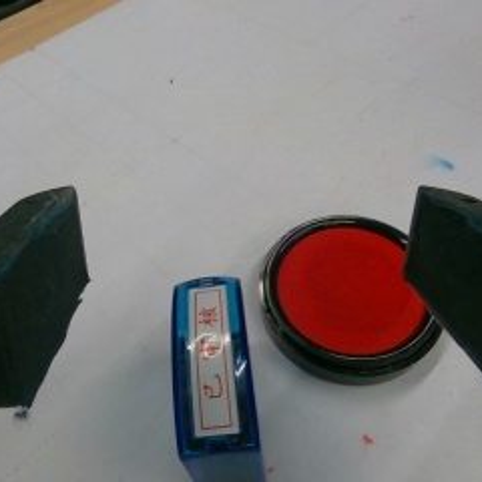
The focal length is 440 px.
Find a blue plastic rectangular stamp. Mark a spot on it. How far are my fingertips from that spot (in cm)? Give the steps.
Where the fingertips would meet: pixel (242, 222), depth ≈ 10.8 cm
Blue plastic rectangular stamp: pixel (217, 440), depth ≈ 9.9 cm
Forward = object depth - fingertip depth = 9.9 - 10.8 = -0.9 cm
Right of the fingertips ≈ -0.6 cm
Down from the fingertips ≈ 5.0 cm
Distance = √(forward² + right² + down²) = √((-0.9)² + (-0.6)² + 5.0²) = 5.1 cm
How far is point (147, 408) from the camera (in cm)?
15.7
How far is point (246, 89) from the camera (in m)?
0.259
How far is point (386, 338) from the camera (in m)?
0.152
